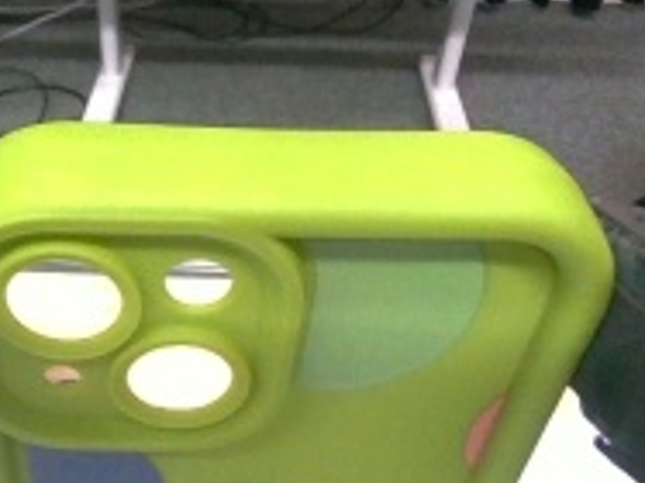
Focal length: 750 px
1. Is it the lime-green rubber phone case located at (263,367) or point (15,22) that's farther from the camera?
Point (15,22).
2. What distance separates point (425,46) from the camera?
1.986 m.
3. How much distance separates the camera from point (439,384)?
0.092 m.
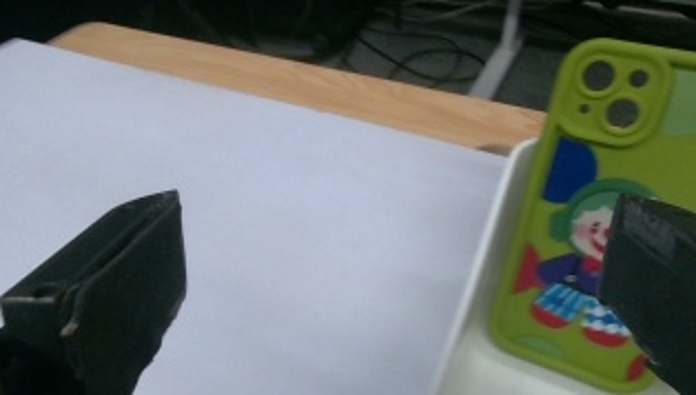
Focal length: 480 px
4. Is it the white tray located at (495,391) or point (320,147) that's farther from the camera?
Point (320,147).
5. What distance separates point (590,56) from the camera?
0.198 m.
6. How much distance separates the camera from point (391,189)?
0.341 m.
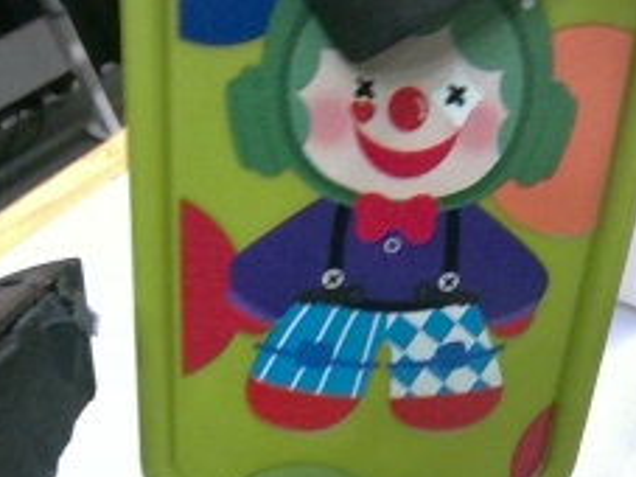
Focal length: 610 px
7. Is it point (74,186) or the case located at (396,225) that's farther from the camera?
Point (74,186).
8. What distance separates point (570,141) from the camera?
0.077 m.
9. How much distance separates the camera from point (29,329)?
0.092 m.
